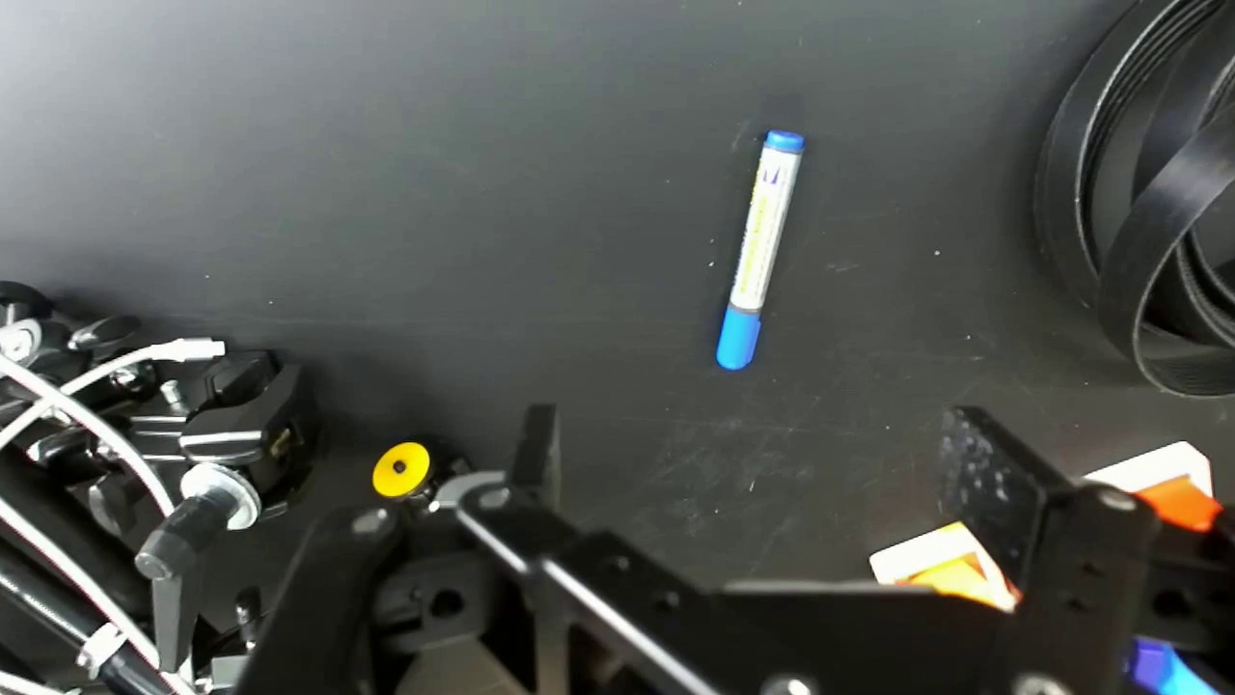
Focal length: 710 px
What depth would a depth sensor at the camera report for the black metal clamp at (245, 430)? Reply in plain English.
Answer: Approximately 31.7cm.
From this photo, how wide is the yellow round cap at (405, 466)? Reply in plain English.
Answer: Roughly 3.5cm.
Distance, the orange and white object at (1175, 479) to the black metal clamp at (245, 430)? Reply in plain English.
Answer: Around 53.6cm.
